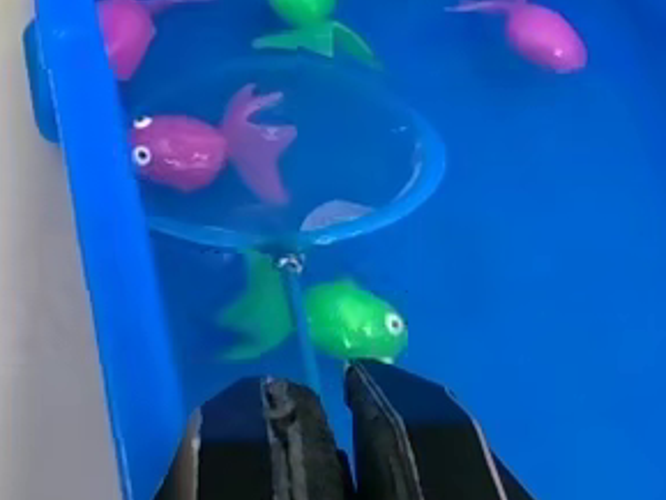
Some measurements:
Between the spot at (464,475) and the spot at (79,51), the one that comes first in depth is the spot at (464,475).
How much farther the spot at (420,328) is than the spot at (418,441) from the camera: twelve centimetres.
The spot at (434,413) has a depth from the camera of eight centimetres.
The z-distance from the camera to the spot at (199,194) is twenty centimetres.
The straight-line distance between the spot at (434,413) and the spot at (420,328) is twelve centimetres.
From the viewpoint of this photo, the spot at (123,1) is twenty-two centimetres away.
